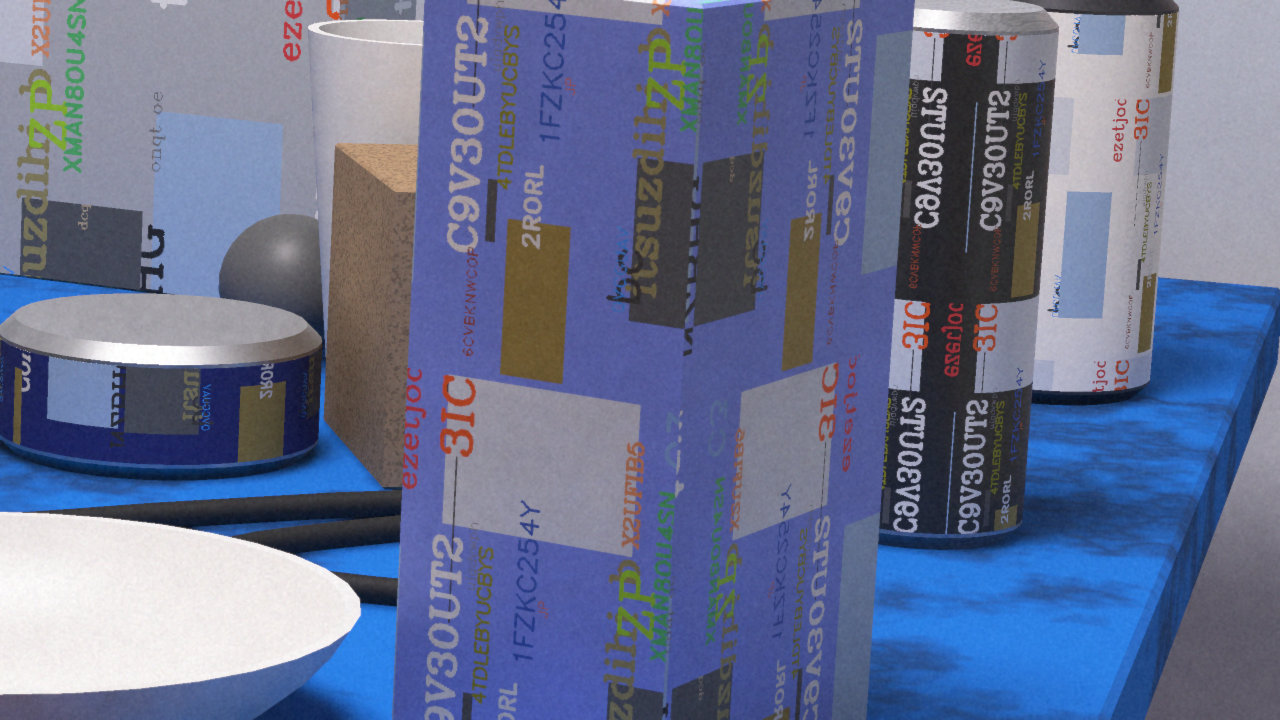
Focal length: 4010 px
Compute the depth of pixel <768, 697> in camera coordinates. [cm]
79.0 cm.
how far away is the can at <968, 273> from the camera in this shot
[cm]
98.1 cm.
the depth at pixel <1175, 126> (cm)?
151.0 cm.
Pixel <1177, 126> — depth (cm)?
151.0 cm.
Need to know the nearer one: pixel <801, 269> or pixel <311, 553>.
Pixel <801, 269>.
